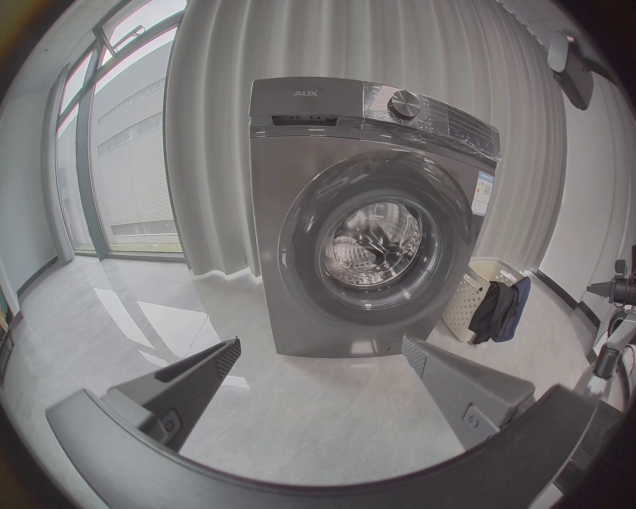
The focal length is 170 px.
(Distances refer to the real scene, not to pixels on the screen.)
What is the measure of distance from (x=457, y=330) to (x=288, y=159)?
3.251ft

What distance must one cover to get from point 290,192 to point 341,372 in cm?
63.6

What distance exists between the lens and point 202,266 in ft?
3.357

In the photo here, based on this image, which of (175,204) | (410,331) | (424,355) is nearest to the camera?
(424,355)

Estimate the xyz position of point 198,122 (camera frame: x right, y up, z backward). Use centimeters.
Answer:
(-60.1, 66.7, -62.3)

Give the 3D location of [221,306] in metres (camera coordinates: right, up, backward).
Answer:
(-0.519, -0.280, -0.840)

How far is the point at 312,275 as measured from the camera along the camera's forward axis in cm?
40.8

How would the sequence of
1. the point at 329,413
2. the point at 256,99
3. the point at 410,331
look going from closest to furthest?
1. the point at 256,99
2. the point at 329,413
3. the point at 410,331

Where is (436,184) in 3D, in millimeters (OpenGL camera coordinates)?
(259, 152, -314)

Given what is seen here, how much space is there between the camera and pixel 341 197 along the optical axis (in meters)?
0.328

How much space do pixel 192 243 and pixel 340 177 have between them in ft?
3.391

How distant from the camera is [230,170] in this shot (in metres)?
0.799

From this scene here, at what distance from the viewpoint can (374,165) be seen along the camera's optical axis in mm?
299

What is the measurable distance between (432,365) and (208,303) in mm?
1046

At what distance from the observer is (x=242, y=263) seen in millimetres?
1064

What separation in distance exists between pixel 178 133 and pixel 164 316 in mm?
983

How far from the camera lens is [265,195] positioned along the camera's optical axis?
341 millimetres

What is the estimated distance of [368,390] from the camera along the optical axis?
1.651 ft

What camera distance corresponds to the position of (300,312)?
1.612ft

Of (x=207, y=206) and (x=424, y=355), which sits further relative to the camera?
(x=207, y=206)

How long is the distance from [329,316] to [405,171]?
402mm

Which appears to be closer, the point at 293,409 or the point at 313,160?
the point at 313,160

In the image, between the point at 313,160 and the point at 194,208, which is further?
the point at 194,208
